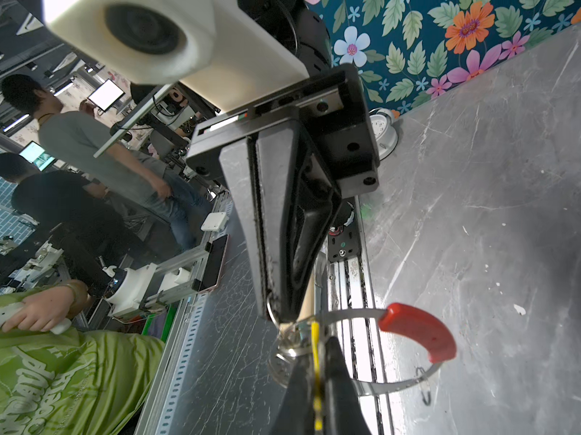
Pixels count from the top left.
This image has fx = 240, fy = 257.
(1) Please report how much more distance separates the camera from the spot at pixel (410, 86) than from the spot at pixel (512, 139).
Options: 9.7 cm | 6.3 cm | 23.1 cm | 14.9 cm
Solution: 23.1 cm
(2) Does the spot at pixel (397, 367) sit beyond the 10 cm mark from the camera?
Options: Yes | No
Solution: Yes
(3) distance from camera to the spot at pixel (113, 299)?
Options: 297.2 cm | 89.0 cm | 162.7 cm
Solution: 89.0 cm
